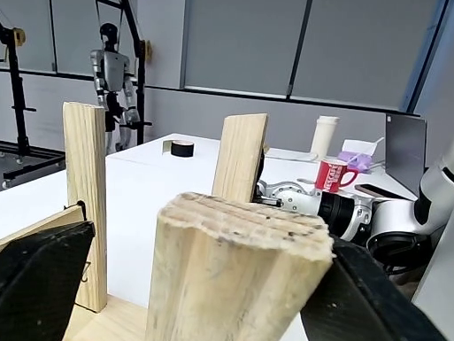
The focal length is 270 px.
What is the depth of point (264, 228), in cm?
7.3
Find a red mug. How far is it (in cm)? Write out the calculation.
Location: (333, 170)
Edges: (318, 172), (353, 180)
Size in pixels = √((353 - 318)² + (180 - 172)²) = 36 px
Real size ≈ 10.5 cm
Distance = focal length · real size / size in pixels = 270 · 10.5 / 36 = 78.8 cm
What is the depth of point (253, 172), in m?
0.22
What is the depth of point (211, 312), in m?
0.08
